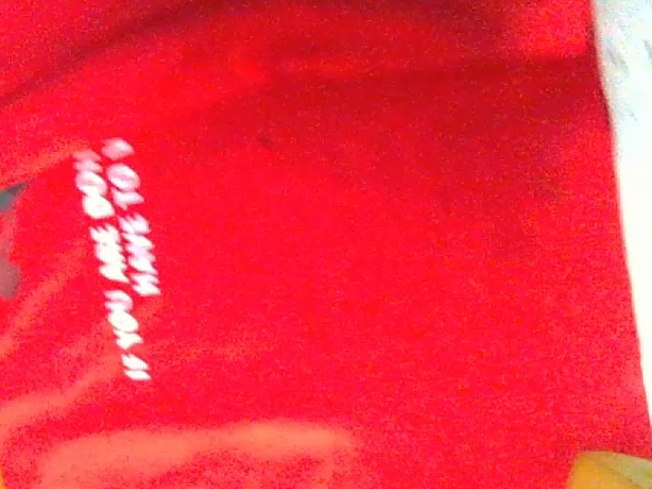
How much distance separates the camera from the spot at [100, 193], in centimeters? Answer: It's roughly 19.2 centimeters from the lens.
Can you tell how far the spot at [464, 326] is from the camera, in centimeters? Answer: Its depth is about 16.4 centimeters.
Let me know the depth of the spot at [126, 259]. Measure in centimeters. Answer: Somewhere near 19.4 centimeters.
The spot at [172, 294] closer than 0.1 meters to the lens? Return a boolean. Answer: false
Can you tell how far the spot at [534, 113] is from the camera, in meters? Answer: It's roughly 0.153 meters from the lens.
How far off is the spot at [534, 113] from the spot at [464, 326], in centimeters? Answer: They're about 6.0 centimeters apart.
